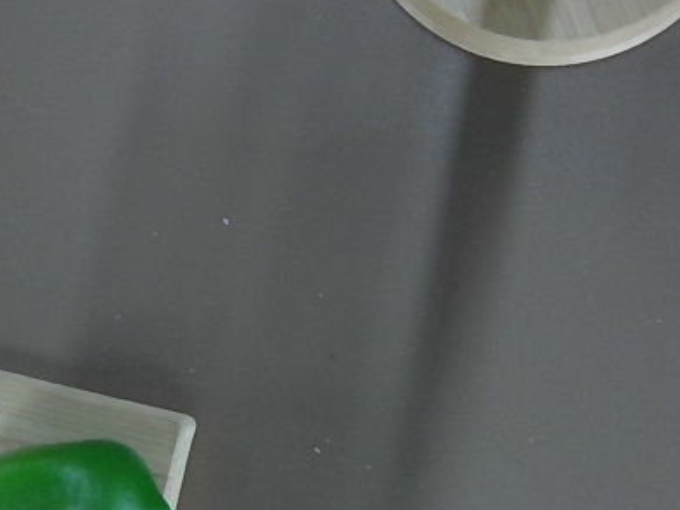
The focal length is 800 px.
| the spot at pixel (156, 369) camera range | 30.5 cm |
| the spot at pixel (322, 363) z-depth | 29.9 cm |
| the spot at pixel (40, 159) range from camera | 31.9 cm |
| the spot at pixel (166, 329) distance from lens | 30.6 cm |
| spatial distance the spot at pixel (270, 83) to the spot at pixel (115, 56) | 6.3 cm |
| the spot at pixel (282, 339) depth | 30.1 cm |
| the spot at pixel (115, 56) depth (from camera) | 32.1 cm |
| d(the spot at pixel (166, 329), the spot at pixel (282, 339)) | 4.4 cm |
